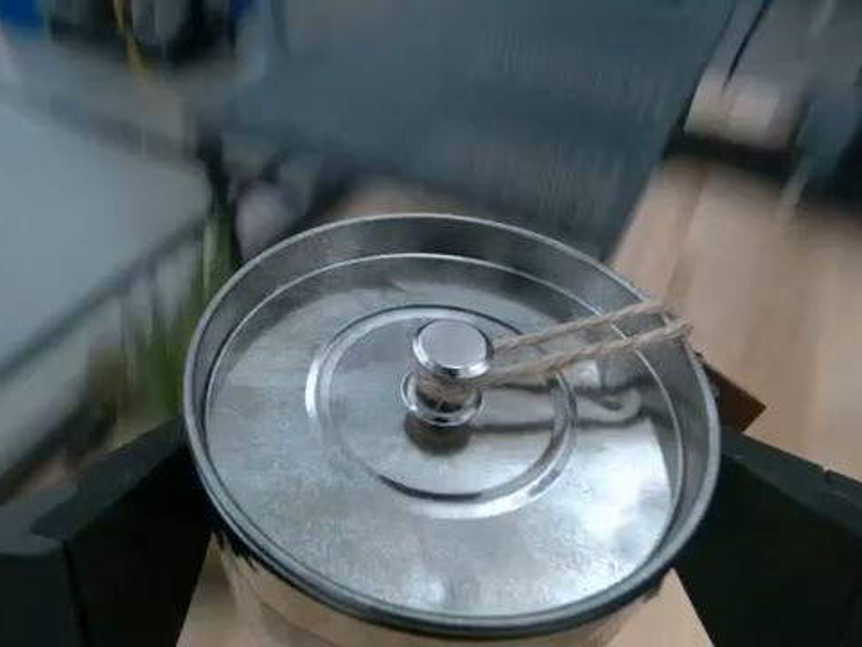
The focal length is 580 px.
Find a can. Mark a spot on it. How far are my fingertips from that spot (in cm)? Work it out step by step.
Where the fingertips would meet: at (436, 431), depth: about 11.0 cm
Can: at (487, 520), depth: about 7.5 cm
Ahead = object depth - fingertip depth = 7.5 - 11.0 = -3.5 cm
Right of the fingertips: about 0.4 cm
Down from the fingertips: about 0.6 cm
Total distance = sqrt(ahead^2 + right^2 + down^2) = sqrt((-3.5)^2 + 0.4^2 + 0.6^2) = 3.6 cm
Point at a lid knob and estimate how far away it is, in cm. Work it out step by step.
Position in the image: (451, 342)
Opposite edges: (435, 424), (458, 320)
Size in pixels = sqrt((458 - 435)^2 + (424 - 320)^2) = 107 px
Physical size: about 1.6 cm
Distance from the camera = focal length * physical size / size in pixels = 580 * 1.6 / 107 = 8.7 cm
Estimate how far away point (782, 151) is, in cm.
52.0
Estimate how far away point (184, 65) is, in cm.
296.5
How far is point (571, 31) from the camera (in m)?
0.39
